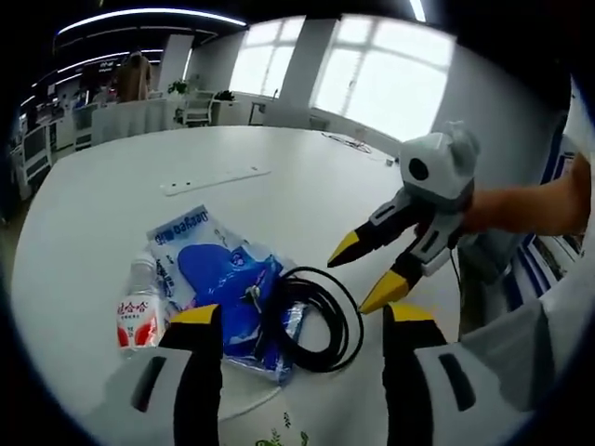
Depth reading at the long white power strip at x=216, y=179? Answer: 416 mm
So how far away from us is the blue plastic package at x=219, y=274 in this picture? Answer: 192 mm
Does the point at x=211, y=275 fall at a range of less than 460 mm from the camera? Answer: Yes
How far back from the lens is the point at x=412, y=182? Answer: 177 mm
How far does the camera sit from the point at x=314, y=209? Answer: 426 mm
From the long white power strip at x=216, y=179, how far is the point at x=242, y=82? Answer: 4247 mm
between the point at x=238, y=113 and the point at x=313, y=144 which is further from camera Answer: The point at x=238, y=113
